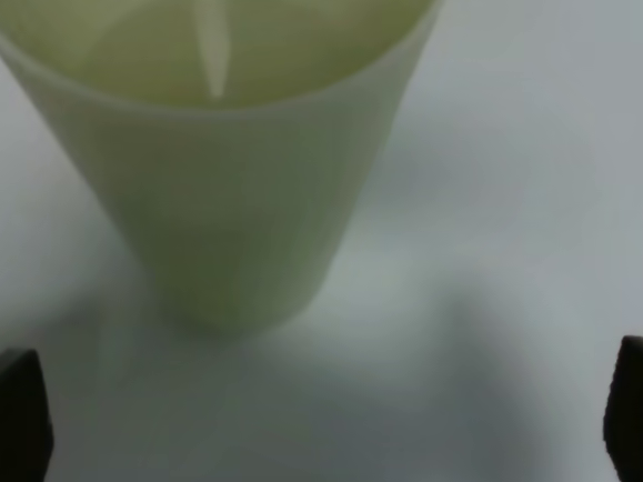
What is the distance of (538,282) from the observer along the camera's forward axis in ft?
0.688

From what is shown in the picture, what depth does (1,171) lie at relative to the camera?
8.72 inches

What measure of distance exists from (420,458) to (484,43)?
0.496ft

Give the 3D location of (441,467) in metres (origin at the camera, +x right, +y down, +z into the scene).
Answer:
(0.032, 0.061, 0.183)

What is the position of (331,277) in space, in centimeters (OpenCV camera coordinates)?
(0.3, 1.1, 20.6)

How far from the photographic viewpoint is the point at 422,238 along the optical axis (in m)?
0.214

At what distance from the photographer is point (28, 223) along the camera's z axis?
0.214 meters

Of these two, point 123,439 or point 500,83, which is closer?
point 123,439

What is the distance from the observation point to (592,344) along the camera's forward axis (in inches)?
7.97

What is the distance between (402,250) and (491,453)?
0.211 ft

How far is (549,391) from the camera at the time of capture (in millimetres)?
195

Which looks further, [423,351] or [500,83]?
[500,83]

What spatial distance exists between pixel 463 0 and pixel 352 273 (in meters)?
0.123

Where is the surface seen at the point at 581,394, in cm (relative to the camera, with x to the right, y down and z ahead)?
(7.5, 4.4, 19.5)

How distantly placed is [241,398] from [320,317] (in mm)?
33

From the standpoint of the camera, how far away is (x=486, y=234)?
21.6 centimetres

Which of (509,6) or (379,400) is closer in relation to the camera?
(379,400)

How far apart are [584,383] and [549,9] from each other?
14.5cm

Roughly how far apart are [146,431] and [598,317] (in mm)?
137

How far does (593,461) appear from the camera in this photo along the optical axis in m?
0.187

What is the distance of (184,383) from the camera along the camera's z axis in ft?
0.625
